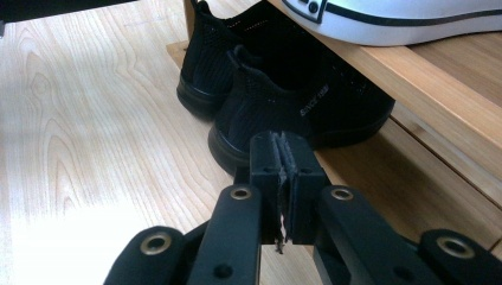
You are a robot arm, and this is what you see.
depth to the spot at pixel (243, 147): 0.240 meters.
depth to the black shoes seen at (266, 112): 0.220 meters.
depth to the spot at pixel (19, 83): 0.342 meters.
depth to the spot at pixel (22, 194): 0.253 meters.
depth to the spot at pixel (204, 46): 0.255 meters.
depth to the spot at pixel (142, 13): 0.470 meters.
